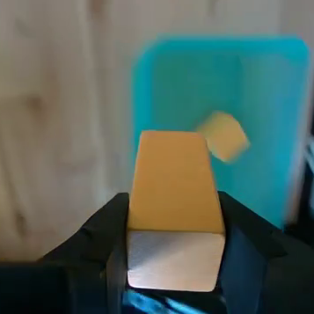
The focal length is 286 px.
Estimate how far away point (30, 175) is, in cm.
25.0
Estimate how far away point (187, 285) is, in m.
0.091
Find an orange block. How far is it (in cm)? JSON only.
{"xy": [173, 181], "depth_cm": 9.9}
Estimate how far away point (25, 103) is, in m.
0.229
